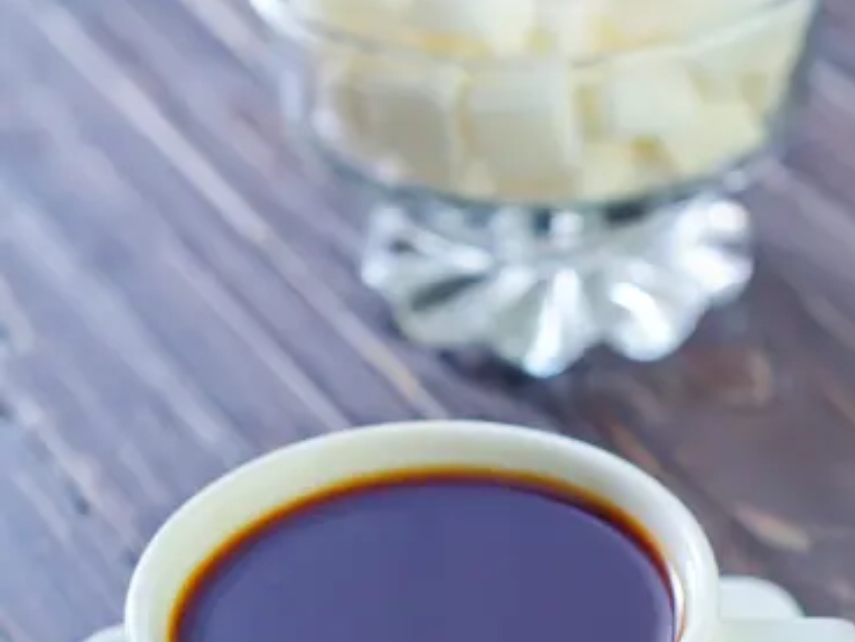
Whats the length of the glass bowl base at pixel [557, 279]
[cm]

7.8

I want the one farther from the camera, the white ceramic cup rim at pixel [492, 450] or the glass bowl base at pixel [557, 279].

glass bowl base

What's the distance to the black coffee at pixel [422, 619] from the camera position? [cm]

43.1

